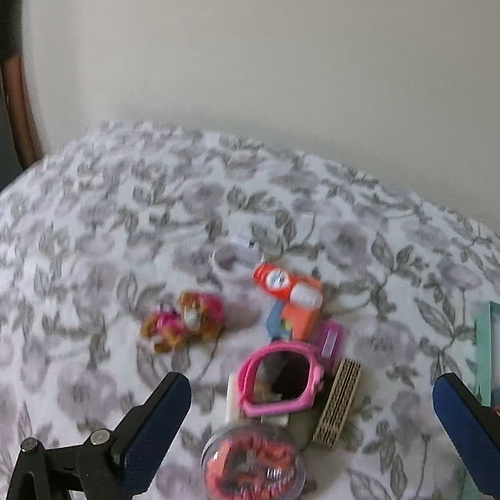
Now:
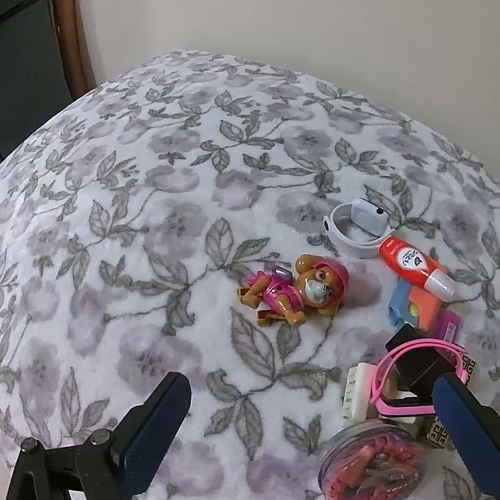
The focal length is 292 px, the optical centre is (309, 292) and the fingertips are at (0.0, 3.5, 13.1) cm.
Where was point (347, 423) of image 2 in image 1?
[220, 427]
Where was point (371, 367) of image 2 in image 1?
[235, 375]
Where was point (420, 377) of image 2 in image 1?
[277, 378]
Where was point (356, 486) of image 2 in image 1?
[233, 482]
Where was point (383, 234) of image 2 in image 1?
[258, 264]
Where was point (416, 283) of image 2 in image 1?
[286, 301]
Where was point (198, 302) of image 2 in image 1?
[112, 341]
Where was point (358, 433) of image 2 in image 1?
[224, 433]
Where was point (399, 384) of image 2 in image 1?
[272, 390]
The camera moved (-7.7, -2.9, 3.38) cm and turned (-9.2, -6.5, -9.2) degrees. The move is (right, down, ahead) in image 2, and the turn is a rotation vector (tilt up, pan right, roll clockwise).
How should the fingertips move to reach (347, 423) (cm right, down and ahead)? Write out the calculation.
In image 1: (220, 427)
Lens distortion: too large to triangulate
Depth by eye ≈ 18.5 cm
Right of the camera ≈ 2.6 cm
Down from the camera ≈ 9.0 cm
From the fingertips = (right, down, depth) - fingertips = (2.6, 9.0, 18.5) - (0.0, 3.5, 13.1) = (2.6, 5.5, 5.4) cm
Between the fingers? no
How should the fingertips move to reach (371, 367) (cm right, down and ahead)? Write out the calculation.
In image 1: (235, 375)
Lens distortion: small
Without the rotation = (235, 375) rotated by (9.2, 6.5, 9.2) degrees = (263, 315)
Disparity in x = 263 - 371 = -108 px
Pixels from centre = 263 - 309 = -46 px
Depth = (focal length × move right - pixels from centre × move ahead) / disparity = (292 × (-7.7) - (-46) × 3.38) / (-108) = (-2248.4 - (-155.48)) / (-108) = -2092.92 / (-108) = 19.4 cm
Right of the camera ≈ 4.2 cm
Down from the camera ≈ 5.2 cm
From the fingertips = (right, down, depth) - fingertips = (4.2, 5.2, 19.4) - (0.0, 3.5, 13.1) = (4.2, 1.7, 6.3) cm
Between the fingers? no
